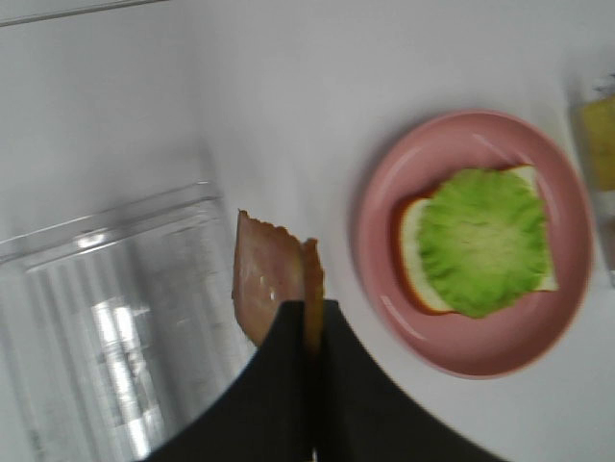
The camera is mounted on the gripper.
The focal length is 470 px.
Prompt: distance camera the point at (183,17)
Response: about 35 centimeters

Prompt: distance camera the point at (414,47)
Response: about 40 centimeters

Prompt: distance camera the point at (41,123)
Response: about 32 centimeters

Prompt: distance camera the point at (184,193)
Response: about 34 centimeters

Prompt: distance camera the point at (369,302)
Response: about 37 centimeters

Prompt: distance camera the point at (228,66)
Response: about 36 centimeters

